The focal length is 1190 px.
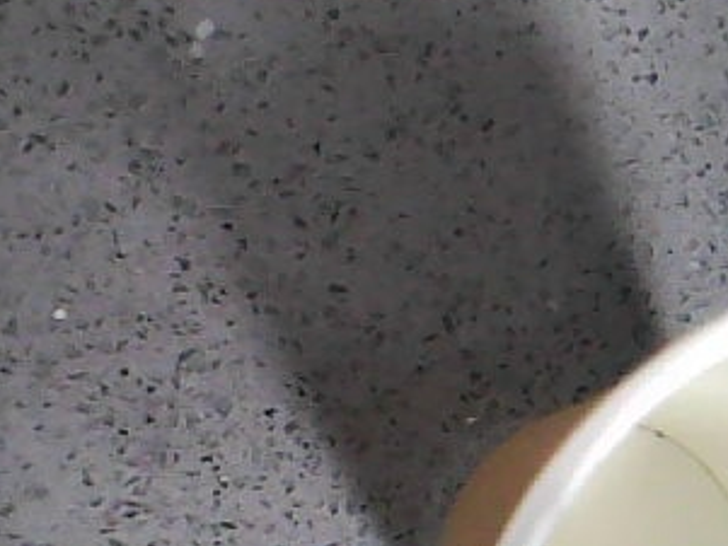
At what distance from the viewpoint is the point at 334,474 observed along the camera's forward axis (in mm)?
220

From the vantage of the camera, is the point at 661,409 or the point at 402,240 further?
the point at 402,240

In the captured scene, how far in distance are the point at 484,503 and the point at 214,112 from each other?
0.088 m

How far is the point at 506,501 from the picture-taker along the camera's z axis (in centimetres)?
19.4

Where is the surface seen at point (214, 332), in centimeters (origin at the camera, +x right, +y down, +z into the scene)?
(-2.7, 1.1, 22.2)

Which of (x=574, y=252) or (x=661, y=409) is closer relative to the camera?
(x=661, y=409)

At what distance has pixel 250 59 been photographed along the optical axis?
0.229m

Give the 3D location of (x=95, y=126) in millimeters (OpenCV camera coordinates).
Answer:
(-49, -27, 225)

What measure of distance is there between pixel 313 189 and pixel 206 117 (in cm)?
2.4

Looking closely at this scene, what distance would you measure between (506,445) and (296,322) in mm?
45

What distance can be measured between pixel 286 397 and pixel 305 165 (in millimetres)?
44

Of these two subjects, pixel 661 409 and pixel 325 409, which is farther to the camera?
pixel 325 409

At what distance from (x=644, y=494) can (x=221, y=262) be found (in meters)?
0.088

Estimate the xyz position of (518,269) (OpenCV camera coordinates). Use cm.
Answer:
(3.0, -0.1, 22.7)

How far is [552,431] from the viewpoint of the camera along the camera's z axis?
21.2 centimetres

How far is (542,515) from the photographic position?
3.73 inches

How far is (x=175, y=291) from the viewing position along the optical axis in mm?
222

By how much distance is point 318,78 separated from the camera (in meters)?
0.229

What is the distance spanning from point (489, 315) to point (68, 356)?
77 mm

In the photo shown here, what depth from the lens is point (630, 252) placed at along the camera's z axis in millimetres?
229

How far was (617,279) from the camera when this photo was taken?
0.748 ft
